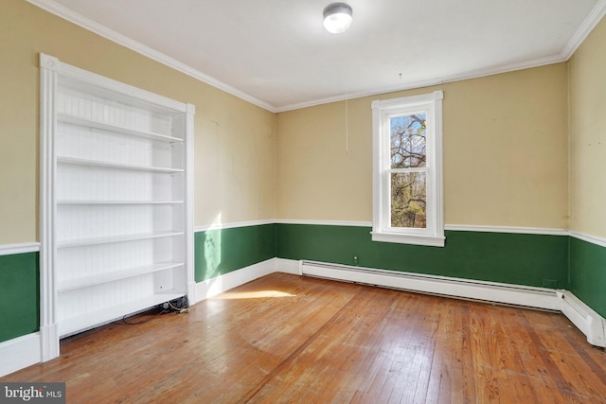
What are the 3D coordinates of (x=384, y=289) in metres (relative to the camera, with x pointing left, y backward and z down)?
(-1.13, -3.99, 1.20)

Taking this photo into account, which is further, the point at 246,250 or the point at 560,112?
the point at 246,250

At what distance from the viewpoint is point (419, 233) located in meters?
3.92

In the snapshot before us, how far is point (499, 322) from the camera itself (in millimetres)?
2916

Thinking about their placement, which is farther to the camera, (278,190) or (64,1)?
(278,190)

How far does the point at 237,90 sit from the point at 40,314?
3235mm

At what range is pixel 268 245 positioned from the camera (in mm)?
4801

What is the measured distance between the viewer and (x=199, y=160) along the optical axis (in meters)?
3.56

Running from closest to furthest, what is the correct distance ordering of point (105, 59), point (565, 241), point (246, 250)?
point (105, 59) → point (565, 241) → point (246, 250)

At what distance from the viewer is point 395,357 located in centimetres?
231

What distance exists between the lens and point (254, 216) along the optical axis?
14.8 ft

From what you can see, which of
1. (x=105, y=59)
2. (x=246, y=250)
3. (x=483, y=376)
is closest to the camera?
(x=483, y=376)

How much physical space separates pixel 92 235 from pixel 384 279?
3.47 metres

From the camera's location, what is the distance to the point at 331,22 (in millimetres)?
2338

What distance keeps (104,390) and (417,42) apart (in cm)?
381

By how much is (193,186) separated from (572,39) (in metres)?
4.16

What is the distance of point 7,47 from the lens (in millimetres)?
2090

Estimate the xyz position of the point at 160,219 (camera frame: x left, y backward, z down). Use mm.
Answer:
(1649, -3357, 208)

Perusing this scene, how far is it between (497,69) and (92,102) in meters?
4.34

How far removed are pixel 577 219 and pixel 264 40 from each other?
3601 mm

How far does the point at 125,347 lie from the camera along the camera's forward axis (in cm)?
245

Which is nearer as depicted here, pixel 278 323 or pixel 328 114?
pixel 278 323

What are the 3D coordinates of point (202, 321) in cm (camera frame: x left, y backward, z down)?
(104, -299, 123)
